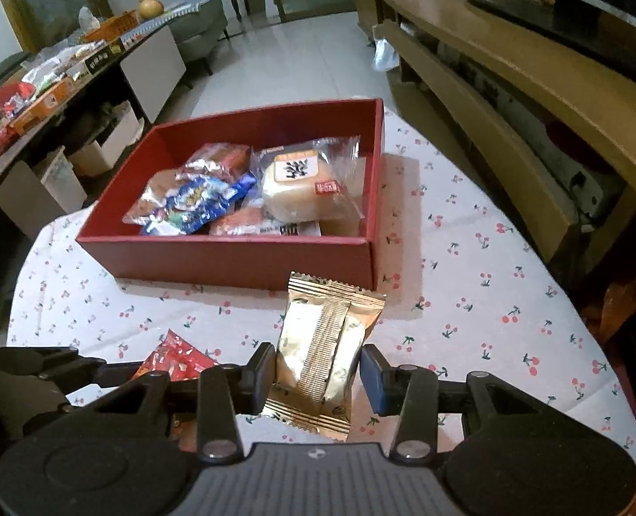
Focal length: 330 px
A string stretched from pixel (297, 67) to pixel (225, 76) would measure 39.3 centimeters.
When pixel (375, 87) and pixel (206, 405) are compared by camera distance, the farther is pixel (375, 87).
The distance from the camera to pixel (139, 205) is 30.4 centimeters.
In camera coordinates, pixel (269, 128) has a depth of 35.4 centimeters.
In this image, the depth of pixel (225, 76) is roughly 143.5 centimeters.
